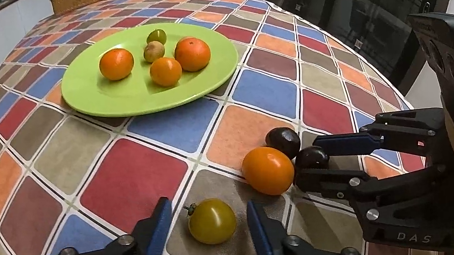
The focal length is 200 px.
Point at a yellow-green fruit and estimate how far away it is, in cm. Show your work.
Pixel: (212, 220)
Endpoints: (188, 224), (235, 218)
Apparent size = sqrt((235 - 188)^2 + (224 - 218)^2) = 47 px
Physical size: about 2.7 cm
Depth = focal length * physical size / apparent size = 200 * 2.7 / 47 = 11.5 cm
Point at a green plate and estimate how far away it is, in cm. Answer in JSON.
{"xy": [85, 89], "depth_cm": 18.6}
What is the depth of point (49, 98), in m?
0.197
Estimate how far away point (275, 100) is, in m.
0.203
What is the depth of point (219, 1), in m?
0.470
